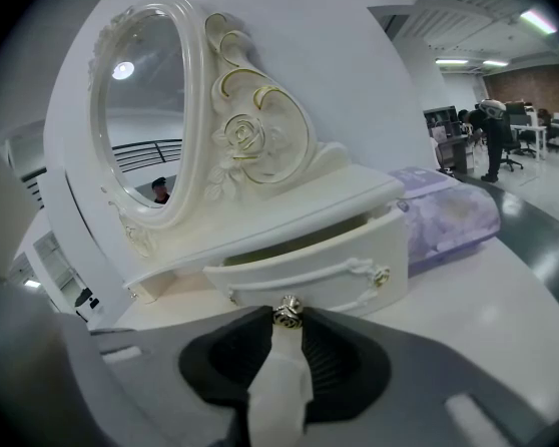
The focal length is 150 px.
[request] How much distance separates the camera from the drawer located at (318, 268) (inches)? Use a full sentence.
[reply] From the lens, the drawer located at (318, 268) is about 3.9 inches away.
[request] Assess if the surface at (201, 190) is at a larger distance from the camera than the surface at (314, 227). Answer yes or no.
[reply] yes
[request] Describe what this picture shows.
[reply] A gripper is at the knob of a slightly open drawer on an ornate white vanity with an oval mirror, with a purple patterned pack beside it and an office space behind.
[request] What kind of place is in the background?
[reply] It looks like an office or workspace with desks, chairs and ceiling lights.
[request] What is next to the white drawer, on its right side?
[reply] A soft purple pack with a floral-looking pattern is next to the drawer.
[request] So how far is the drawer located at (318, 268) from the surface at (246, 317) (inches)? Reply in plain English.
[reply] Straight-line distance, the drawer located at (318, 268) to the surface at (246, 317): 2.2 inches.
